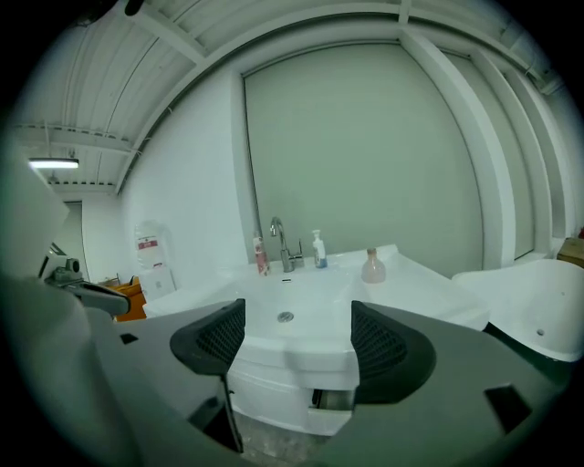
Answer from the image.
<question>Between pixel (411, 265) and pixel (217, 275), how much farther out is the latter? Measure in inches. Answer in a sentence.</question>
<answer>My estimate is 17.0 inches.</answer>
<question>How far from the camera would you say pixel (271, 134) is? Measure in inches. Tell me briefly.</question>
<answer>Looks like 33.1 inches.</answer>
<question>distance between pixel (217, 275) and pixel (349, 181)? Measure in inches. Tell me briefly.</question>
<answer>Straight line: 39.0 inches.</answer>
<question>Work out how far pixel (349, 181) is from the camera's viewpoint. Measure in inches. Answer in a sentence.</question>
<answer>It's about 28.5 inches away.</answer>
